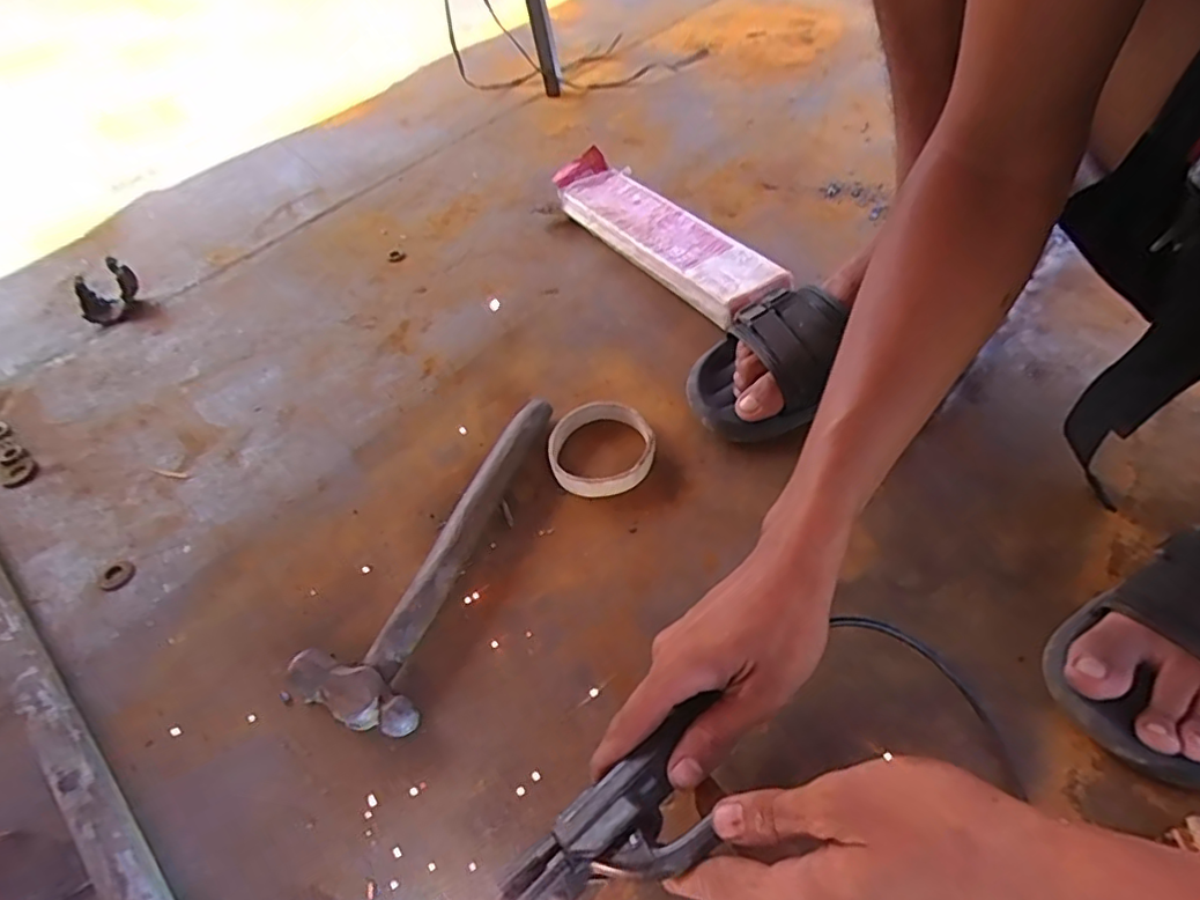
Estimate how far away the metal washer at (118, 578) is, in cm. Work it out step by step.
Opposite edges: (98, 587), (134, 564)
Physical span parallel to the image plane ≈ 3.3 cm
Apparent span = √((134 − 98)² + (587 − 564)²) = 43 px
Focal length ≈ 660 px
Depth = focal length × physical span ÷ apparent span = 660 × 3.3 ÷ 43 = 50.7 cm
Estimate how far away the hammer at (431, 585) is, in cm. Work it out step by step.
Opposite edges: (552, 412), (296, 694)
Physical span parallel to the image plane ≈ 28.8 cm
Apparent span = √((552 − 296)² + (694 − 412)²) = 381 px
Depth = focal length × physical span ÷ apparent span = 660 × 28.8 ÷ 381 = 49.9 cm
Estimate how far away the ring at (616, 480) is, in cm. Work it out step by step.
Opposite edges: (546, 449), (656, 449)
Physical span parallel to the image plane ≈ 9.1 cm
Apparent span = 656 − 546 = 110 px
Depth = focal length × physical span ÷ apparent span = 660 × 9.1 ÷ 110 = 54.6 cm
